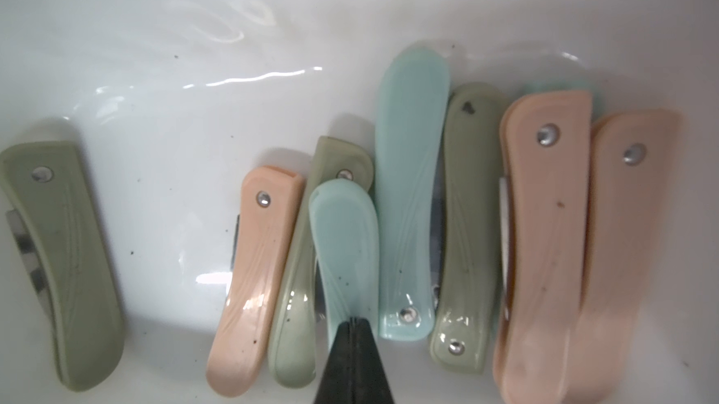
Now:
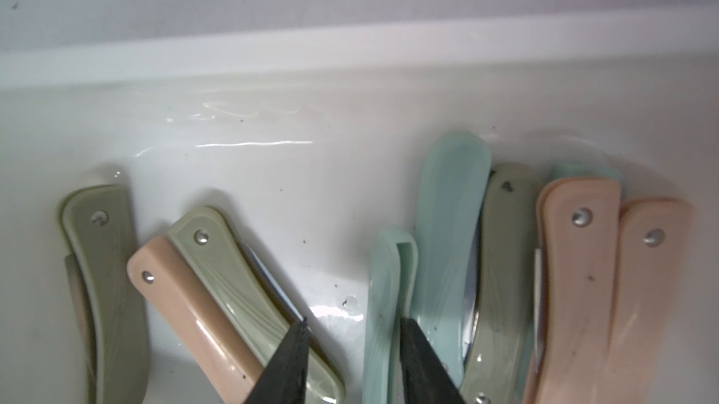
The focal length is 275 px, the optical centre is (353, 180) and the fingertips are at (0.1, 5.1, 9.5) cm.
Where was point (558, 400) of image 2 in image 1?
[530, 342]
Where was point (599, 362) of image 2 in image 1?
[574, 298]
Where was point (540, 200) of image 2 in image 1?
[504, 120]
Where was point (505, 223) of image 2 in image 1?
[467, 151]
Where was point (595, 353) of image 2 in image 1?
[568, 287]
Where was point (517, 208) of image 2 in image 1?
[480, 133]
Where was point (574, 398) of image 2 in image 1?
[547, 338]
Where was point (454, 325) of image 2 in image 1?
[421, 268]
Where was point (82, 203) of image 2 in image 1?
[16, 157]
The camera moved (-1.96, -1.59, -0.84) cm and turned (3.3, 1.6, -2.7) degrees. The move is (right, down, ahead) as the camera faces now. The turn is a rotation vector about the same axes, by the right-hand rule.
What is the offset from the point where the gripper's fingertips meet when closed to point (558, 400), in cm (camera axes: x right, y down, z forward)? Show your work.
Match in image 1: (530, 342)
Lens distortion: small
Corrected for the turn = (530, 342) rotated by (-3.3, -1.6, 2.7) degrees = (517, 369)
Parallax in x = 517 - 558 = -41 px
Pixels from centre = 517 - 353 = 164 px
Depth = (focal length × move right - pixels from centre × move ahead) / parallax = (275 × (-1.96) - 164 × (-0.84)) / (-41) = (-539 - (-137.76)) / (-41) = -401.24 / (-41) = 9.8 cm
Right of the camera ≈ 7.4 cm
Down from the camera ≈ 7.3 cm
From the fingertips = (right, down, depth) - fingertips = (7.4, 7.3, 9.8) - (0.1, 5.1, 9.5) = (7.3, 2.2, 0.3) cm
Between the fingers? no
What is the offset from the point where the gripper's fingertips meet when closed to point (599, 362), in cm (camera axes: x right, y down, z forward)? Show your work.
Match in image 1: (574, 298)
Lens distortion: small
Corrected for the turn = (574, 298) rotated by (-3.3, -1.6, 2.7) degrees = (561, 325)
Parallax in x = 561 - 599 = -38 px
Pixels from centre = 561 - 353 = 208 px
Depth = (focal length × move right - pixels from centre × move ahead) / parallax = (275 × (-1.96) - 208 × (-0.84)) / (-38) = (-539 - (-174.72)) / (-38) = -364.28 / (-38) = 9.6 cm
Right of the camera ≈ 8.6 cm
Down from the camera ≈ 5.9 cm
From the fingertips = (right, down, depth) - fingertips = (8.6, 5.9, 9.6) - (0.1, 5.1, 9.5) = (8.5, 0.8, 0.1) cm
Between the fingers? no
